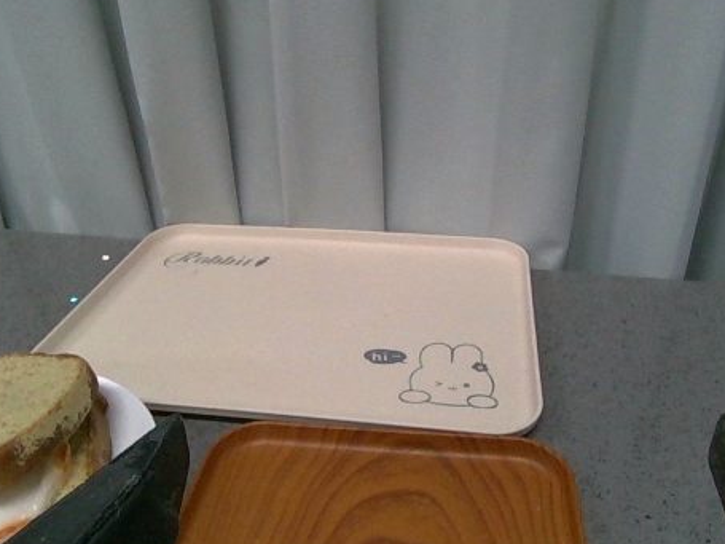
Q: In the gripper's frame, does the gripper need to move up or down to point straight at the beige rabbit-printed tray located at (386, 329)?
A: Down.
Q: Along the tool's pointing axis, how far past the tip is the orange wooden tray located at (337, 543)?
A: 15.1 cm.
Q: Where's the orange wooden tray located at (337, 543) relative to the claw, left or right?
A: Left.
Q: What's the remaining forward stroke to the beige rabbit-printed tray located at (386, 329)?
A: 35.0 cm.
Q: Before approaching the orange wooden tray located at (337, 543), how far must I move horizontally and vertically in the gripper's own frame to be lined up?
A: Left: 3.5 cm / down: 22.1 cm.
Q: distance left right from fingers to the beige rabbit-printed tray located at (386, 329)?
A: Left: 0.8 cm.
